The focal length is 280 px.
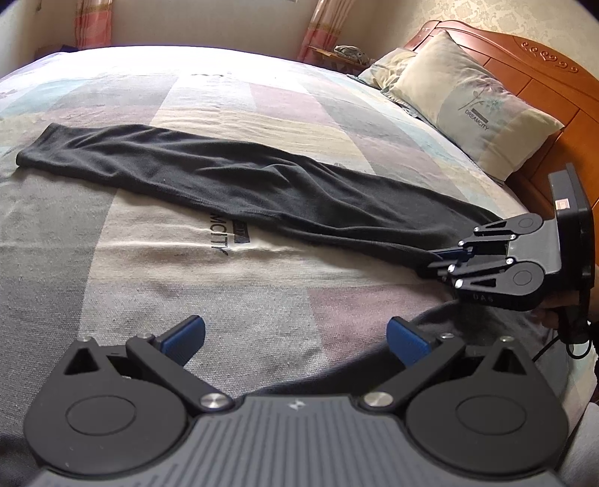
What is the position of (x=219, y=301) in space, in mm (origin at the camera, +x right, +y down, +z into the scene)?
(-55, 34, 192)

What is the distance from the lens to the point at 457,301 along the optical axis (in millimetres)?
253

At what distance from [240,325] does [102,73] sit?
762 mm

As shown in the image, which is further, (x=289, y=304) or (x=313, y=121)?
(x=313, y=121)

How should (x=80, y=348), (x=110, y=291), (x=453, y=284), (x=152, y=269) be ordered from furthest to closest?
(x=453, y=284) > (x=152, y=269) > (x=110, y=291) > (x=80, y=348)

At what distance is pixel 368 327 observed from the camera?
0.705ft

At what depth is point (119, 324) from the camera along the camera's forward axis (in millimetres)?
153

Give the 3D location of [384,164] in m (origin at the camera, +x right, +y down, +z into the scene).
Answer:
(0.151, -0.154, 0.450)

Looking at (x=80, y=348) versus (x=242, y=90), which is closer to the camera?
(x=80, y=348)

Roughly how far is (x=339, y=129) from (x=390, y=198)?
0.216m

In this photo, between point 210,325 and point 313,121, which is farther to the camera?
point 313,121

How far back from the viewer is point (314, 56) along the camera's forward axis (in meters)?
1.835

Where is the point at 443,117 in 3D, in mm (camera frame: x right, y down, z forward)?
(534, -496, 830)

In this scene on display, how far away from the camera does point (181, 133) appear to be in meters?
0.317

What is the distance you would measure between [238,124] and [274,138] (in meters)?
0.064

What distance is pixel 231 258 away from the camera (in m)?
0.222

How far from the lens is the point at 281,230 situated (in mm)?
259

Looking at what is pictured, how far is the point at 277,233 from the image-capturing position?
0.849ft

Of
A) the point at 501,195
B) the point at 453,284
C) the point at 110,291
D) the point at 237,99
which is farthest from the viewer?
the point at 501,195

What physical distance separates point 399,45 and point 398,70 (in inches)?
27.52

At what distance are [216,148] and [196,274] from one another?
0.609ft

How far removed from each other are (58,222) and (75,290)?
0.083 meters

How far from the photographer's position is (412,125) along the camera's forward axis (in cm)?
80.0
